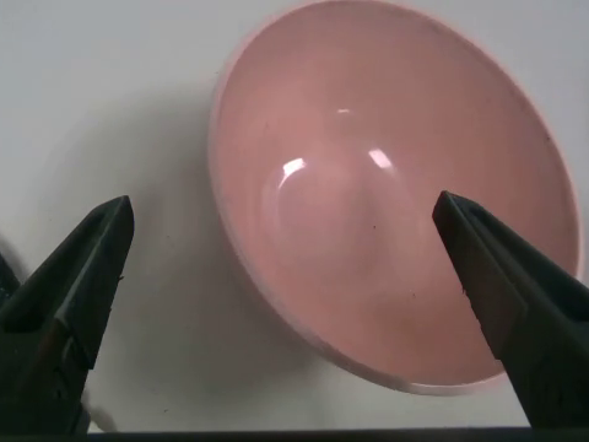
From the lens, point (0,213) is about 16.3 centimeters away.
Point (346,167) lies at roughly 23.0 centimeters from the camera.
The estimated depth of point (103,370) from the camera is 15.9 centimeters.
